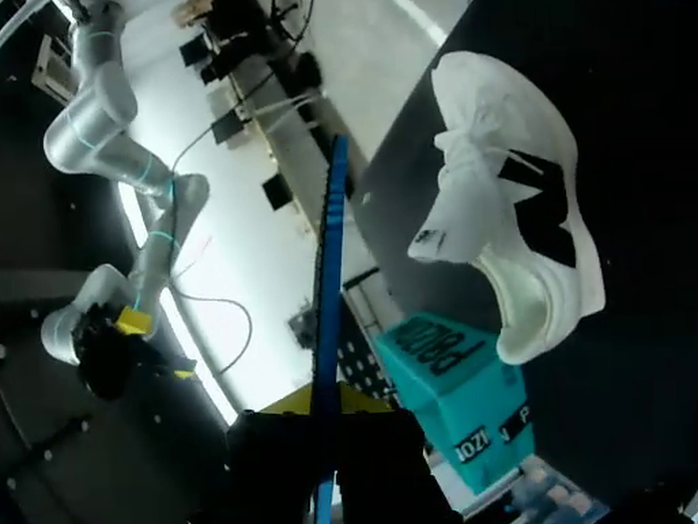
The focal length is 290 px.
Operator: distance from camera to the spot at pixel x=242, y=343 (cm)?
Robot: Its depth is about 307.0 cm.
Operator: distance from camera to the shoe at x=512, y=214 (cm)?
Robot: Its depth is about 19.0 cm.
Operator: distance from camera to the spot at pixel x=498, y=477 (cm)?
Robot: Its depth is about 38.2 cm.
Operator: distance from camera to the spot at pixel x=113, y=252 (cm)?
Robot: Its depth is about 256.6 cm.
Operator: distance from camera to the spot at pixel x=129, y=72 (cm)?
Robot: Its depth is about 281.0 cm.
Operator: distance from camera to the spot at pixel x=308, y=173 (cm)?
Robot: Its depth is about 330.3 cm.
